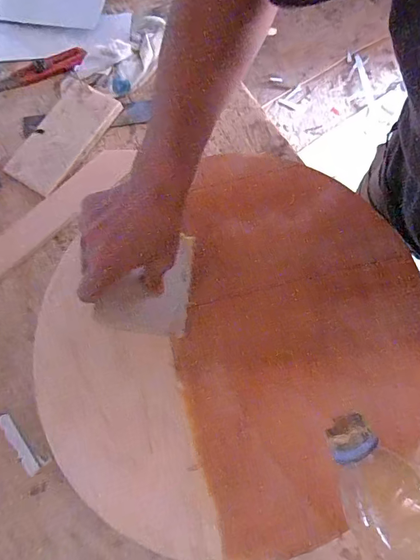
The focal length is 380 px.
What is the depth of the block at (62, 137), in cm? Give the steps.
Endpoints: (96, 89), (27, 188)
Actual size ≈ 19.1 cm
Size in the image = √((96 - 27)² + (188 - 89)²) = 121 px
Depth = focal length · actual size / size in the image = 380 · 19.1 / 121 = 60.0 cm
